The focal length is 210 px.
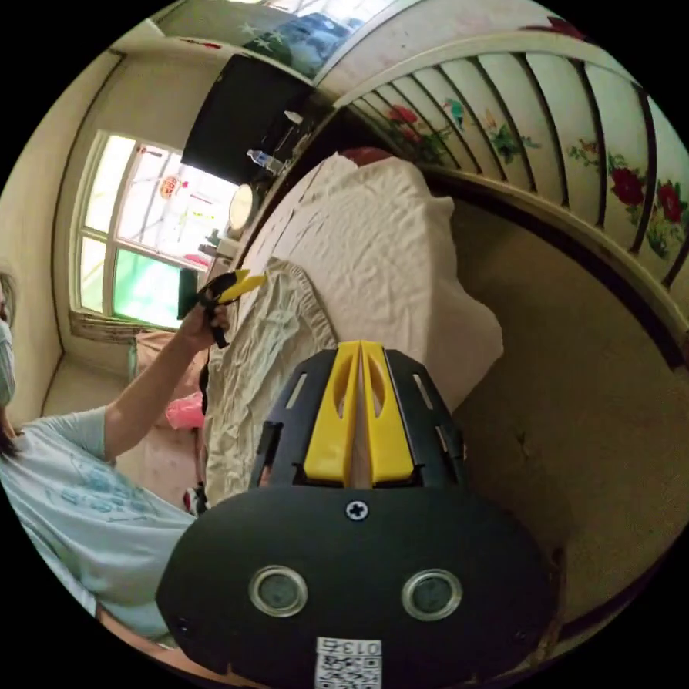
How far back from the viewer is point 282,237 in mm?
648

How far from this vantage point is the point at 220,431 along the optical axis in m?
0.669

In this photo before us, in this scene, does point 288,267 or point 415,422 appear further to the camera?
point 288,267

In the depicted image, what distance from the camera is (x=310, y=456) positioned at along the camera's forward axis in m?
0.064

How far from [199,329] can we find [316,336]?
11.15 inches

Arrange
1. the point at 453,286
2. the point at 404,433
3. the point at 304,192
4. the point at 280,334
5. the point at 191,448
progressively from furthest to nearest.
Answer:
the point at 191,448, the point at 304,192, the point at 280,334, the point at 453,286, the point at 404,433

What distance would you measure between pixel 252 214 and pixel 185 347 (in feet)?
4.077

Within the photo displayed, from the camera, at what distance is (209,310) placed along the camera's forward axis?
39.6 cm

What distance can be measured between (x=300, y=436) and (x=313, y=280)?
1.166ft

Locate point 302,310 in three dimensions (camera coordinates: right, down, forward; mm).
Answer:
(-69, -55, 347)

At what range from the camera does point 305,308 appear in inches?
13.51

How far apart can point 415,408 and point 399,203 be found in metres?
0.289

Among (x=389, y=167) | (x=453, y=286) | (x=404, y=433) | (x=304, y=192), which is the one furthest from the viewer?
(x=304, y=192)

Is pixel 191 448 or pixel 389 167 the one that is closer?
pixel 389 167

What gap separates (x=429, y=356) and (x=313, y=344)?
180 millimetres

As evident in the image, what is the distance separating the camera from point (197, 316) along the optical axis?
38.7cm

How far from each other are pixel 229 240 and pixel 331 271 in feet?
4.924

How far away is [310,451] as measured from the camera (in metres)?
0.065

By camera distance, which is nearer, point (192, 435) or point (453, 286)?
point (453, 286)

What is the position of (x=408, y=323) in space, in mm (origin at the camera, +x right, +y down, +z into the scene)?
(64, -22, 210)

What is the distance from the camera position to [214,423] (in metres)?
0.743

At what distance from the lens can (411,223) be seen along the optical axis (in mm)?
233

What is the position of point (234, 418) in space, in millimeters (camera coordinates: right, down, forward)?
(-314, 207, 548)
